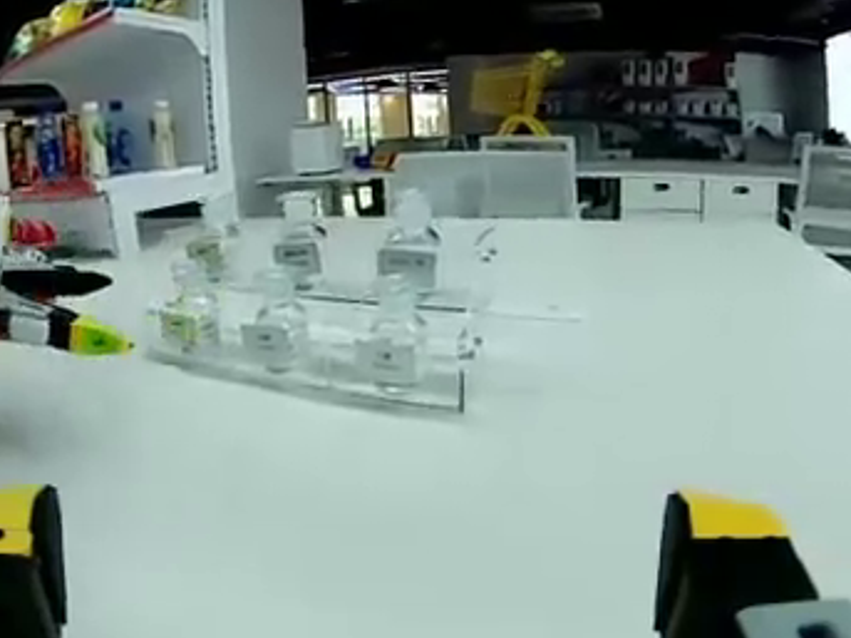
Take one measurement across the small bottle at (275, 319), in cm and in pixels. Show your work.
Actual size ≈ 8.9 cm
Edges: (275, 269), (275, 371)
Size in pixels = 371 - 269 = 102 px
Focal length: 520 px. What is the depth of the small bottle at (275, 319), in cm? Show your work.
Distance from the camera = focal length × actual size / size in pixels = 520 × 8.9 / 102 = 45.4 cm
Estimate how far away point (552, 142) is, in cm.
222.7
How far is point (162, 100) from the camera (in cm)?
129.9
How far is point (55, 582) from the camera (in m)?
0.075
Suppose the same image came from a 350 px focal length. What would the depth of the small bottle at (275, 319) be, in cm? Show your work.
Distance from the camera = focal length × actual size / size in pixels = 350 × 8.9 / 102 = 30.5 cm
